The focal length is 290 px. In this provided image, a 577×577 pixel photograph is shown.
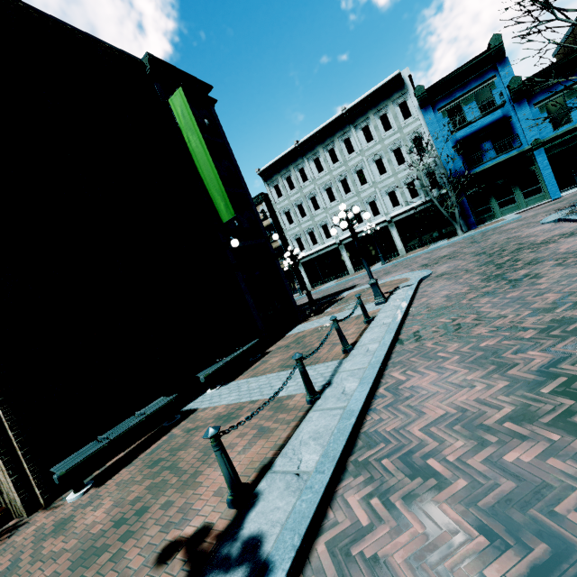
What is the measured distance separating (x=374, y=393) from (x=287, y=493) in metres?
2.12

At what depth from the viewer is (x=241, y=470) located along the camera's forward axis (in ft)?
12.5

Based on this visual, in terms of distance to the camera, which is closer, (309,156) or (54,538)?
(54,538)

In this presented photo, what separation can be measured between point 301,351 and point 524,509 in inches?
250

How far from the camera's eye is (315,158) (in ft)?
90.1

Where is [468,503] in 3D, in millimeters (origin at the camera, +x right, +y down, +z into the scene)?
(1439, 1721, 2309)

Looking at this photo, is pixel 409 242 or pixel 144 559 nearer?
pixel 144 559

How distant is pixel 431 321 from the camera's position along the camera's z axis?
22.0ft

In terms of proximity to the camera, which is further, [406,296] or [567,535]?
[406,296]

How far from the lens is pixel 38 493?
5.20 meters

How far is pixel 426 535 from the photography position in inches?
86.7

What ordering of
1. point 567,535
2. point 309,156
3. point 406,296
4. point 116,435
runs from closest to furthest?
point 567,535
point 116,435
point 406,296
point 309,156

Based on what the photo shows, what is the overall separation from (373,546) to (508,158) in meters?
25.7

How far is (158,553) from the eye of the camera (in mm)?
3000

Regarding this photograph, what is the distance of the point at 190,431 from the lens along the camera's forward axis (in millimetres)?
5848

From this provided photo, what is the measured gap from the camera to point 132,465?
5.39 meters

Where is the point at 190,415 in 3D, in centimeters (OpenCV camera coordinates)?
(-232, 300, 683)

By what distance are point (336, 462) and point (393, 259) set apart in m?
24.4

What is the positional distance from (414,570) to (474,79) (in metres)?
27.8

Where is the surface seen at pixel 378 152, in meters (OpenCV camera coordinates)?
(7.72, -11.68, 24.84)

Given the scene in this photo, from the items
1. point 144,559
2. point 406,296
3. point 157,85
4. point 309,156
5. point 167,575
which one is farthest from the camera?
point 309,156

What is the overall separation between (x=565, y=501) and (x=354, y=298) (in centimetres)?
1138

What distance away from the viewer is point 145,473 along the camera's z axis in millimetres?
4844
